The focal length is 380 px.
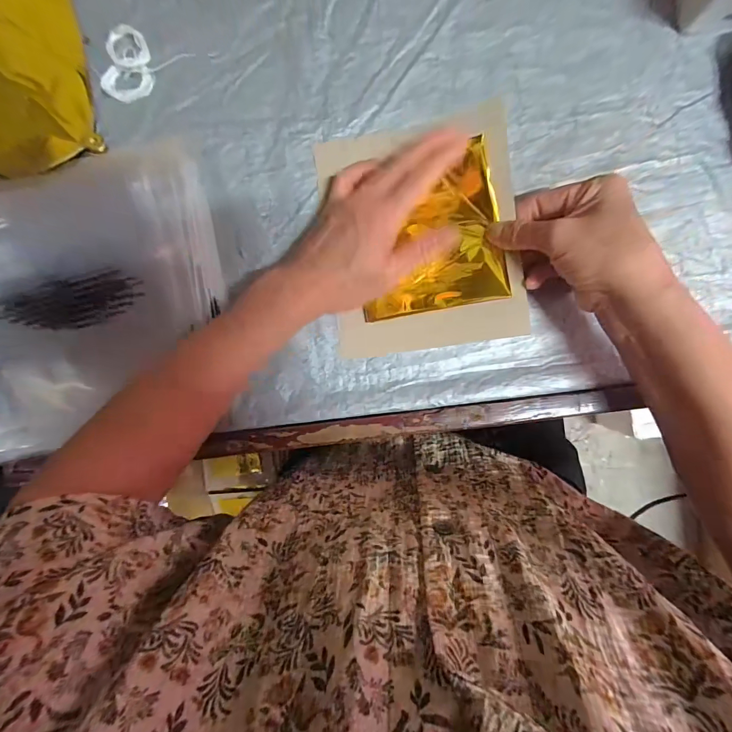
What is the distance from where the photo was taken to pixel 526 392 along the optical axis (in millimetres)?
332

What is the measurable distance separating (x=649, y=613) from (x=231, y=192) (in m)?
0.425

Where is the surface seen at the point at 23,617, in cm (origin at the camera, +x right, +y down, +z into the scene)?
(-15.9, 11.7, 17.6)

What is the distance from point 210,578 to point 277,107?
15.16 inches

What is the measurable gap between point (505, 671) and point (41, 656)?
0.695ft

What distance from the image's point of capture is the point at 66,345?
0.351 m

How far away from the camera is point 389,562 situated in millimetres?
227

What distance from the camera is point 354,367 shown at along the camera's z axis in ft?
1.146

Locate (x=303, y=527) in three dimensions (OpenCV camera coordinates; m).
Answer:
(-0.044, 0.114, 0.266)

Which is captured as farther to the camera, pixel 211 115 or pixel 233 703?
pixel 211 115

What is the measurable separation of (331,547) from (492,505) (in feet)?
0.421

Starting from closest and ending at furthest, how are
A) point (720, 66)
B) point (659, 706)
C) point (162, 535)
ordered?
1. point (659, 706)
2. point (162, 535)
3. point (720, 66)

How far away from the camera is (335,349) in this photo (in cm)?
35.0

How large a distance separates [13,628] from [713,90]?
1.932 ft

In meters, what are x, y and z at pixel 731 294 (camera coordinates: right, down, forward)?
(0.313, -0.061, 0.323)

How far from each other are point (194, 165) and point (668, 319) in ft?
1.296

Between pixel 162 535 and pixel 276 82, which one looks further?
pixel 276 82

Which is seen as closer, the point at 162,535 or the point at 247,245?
the point at 162,535

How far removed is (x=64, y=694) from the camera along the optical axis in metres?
0.163

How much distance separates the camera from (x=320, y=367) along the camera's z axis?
35.0 cm

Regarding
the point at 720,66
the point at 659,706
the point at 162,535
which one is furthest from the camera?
the point at 720,66

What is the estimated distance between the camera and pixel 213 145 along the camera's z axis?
34.6 cm

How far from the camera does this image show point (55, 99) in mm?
351
